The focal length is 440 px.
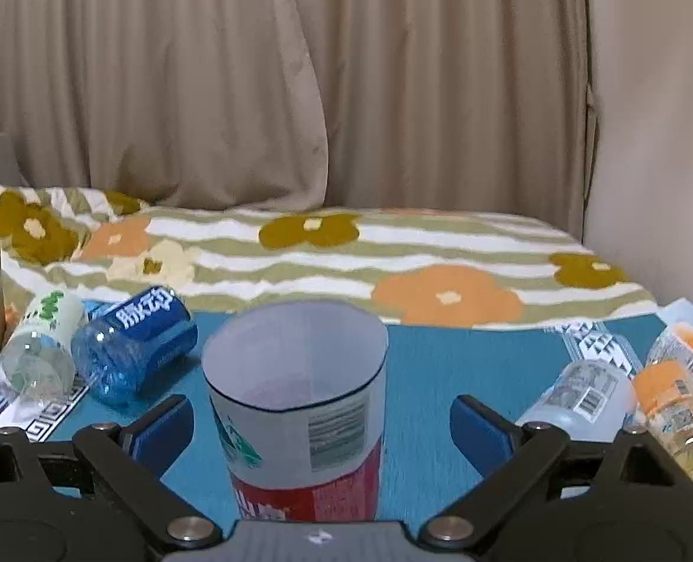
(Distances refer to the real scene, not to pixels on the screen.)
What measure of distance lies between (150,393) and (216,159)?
3.892ft

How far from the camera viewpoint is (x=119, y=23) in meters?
1.152

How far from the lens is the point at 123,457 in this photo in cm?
7.2

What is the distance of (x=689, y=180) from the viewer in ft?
2.466

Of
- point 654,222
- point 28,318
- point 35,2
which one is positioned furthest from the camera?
point 35,2

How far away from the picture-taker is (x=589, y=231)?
1.258 metres

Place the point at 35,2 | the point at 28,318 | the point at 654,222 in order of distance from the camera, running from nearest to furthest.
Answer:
the point at 28,318 → the point at 654,222 → the point at 35,2

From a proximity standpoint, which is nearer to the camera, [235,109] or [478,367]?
[478,367]

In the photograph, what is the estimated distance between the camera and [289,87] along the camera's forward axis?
1152 millimetres

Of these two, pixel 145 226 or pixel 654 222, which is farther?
pixel 145 226

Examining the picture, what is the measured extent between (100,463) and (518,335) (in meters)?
0.359

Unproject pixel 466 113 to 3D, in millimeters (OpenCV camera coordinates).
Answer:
(378, -525, 1284)

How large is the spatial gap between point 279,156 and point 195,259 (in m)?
0.474

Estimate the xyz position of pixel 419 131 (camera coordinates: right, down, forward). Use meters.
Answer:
(0.233, -0.468, 1.317)

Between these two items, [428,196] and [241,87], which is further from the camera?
[428,196]

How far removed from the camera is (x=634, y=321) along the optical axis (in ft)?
1.268

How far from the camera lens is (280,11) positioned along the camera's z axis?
1.075 metres

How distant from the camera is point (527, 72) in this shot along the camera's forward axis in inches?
47.32

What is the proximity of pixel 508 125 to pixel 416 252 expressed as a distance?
0.642 metres

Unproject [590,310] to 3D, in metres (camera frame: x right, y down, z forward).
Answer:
(0.444, 0.049, 0.715)

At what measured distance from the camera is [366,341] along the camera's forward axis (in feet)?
0.451

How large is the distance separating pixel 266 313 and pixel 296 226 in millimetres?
969

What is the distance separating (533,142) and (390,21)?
0.587 meters
